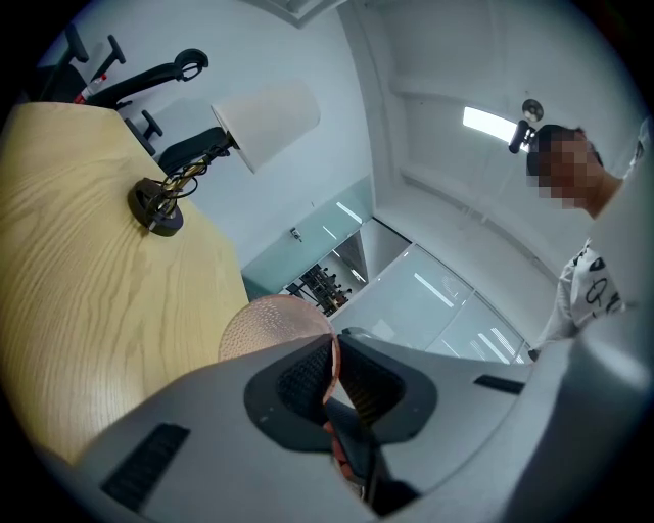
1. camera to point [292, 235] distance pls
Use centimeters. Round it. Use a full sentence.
Point [292, 235] sits 193 centimeters from the camera.
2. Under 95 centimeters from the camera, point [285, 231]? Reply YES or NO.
NO.
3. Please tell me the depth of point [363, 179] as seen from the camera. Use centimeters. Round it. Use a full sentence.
Relative to the camera, point [363, 179] sits at a depth of 204 centimeters.
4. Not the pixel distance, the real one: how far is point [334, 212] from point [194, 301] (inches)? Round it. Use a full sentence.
Point [334, 212] and point [194, 301] sit about 82 inches from each other.
